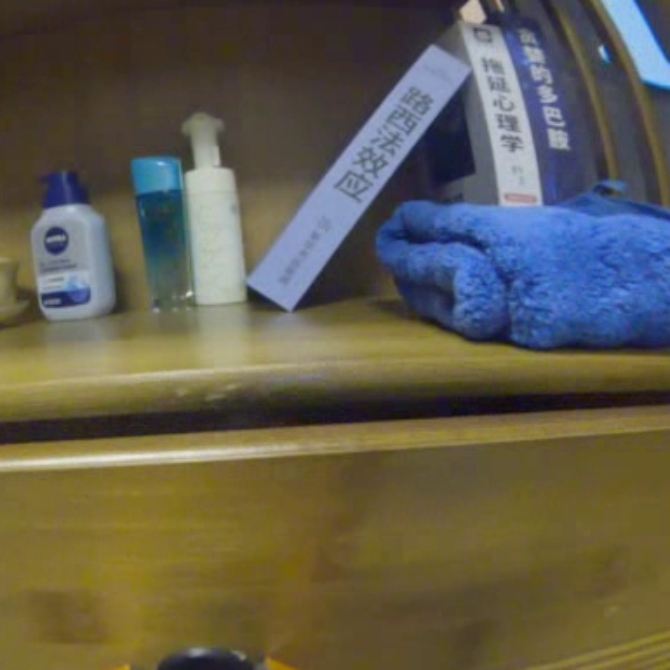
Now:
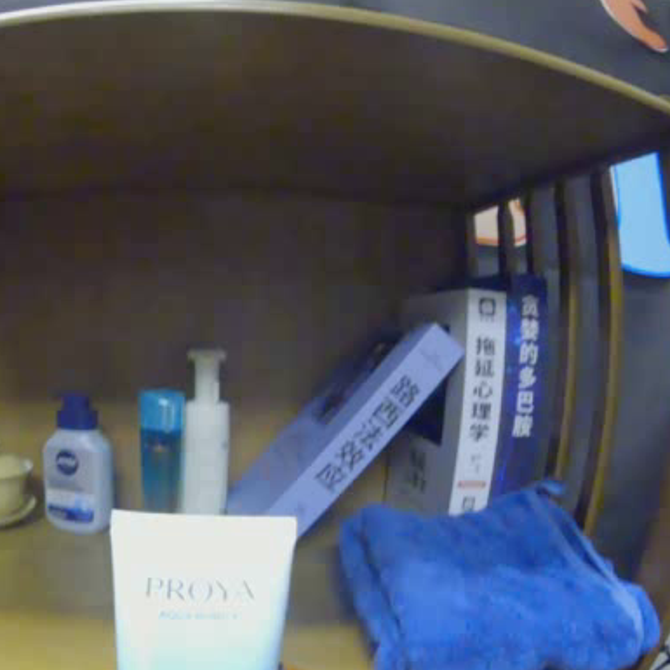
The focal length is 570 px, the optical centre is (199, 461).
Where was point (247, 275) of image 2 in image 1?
[238, 67]
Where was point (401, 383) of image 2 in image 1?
[410, 93]
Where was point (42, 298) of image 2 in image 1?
[27, 114]
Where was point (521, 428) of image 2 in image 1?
[558, 142]
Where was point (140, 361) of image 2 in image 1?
[134, 156]
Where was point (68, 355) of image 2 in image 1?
[58, 162]
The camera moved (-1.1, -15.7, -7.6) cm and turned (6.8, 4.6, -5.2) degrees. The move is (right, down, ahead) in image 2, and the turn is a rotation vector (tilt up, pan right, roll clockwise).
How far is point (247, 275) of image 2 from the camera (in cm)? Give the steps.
In image 1: (238, 67)
Lens distortion: too large to triangulate
Estimated depth ~ 53.6 cm
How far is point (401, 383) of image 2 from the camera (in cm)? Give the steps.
In image 1: (410, 93)
Lens distortion: too large to triangulate
Estimated depth ~ 38.9 cm
